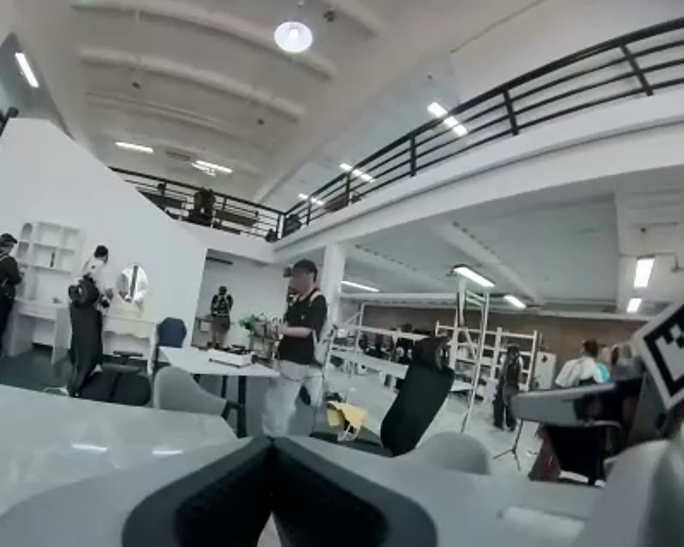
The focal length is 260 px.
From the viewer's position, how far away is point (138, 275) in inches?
118.42

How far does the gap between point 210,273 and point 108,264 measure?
2.93m

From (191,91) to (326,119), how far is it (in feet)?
10.60

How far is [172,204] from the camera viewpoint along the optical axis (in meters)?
4.93

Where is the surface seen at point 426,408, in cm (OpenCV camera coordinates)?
(42.5, 62.1, 115.1)

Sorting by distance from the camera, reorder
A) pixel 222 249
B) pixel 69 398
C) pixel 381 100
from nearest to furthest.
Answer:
pixel 69 398, pixel 381 100, pixel 222 249

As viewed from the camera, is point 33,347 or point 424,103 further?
point 424,103

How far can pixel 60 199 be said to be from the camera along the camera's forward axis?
230.5 cm

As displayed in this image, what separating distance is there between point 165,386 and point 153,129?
26.317 ft

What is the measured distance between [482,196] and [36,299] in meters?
5.40

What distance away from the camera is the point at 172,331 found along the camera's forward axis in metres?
3.09

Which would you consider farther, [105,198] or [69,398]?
[105,198]

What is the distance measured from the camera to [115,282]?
108.95 inches

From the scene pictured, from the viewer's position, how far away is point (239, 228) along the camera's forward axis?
19.520ft

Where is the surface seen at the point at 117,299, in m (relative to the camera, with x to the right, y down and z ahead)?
(-3.121, 0.279, 2.750)

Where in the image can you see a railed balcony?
(578, 78)

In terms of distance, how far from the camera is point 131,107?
4.75 metres

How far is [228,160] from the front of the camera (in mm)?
7597
